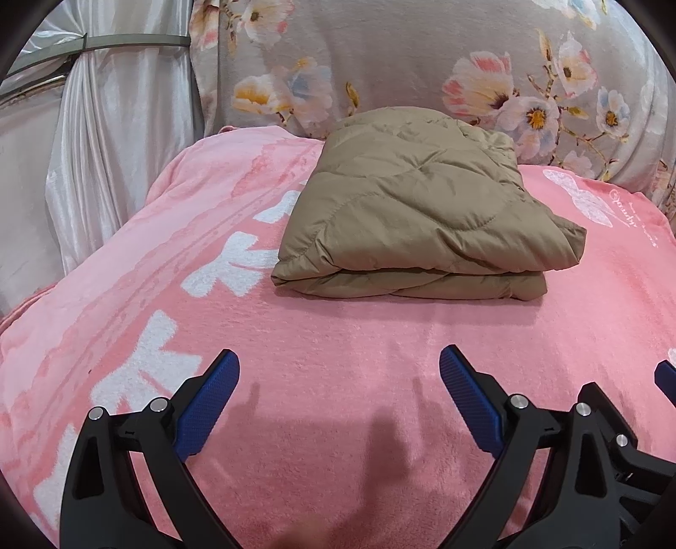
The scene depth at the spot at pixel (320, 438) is 12.2cm.
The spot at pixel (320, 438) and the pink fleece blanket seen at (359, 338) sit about 7.7cm from each other.
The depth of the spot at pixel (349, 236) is 17.3cm.
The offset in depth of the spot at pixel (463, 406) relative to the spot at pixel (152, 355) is -7.9cm.
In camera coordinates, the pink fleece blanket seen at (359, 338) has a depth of 17.9cm.
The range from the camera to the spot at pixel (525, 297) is 18.3cm.
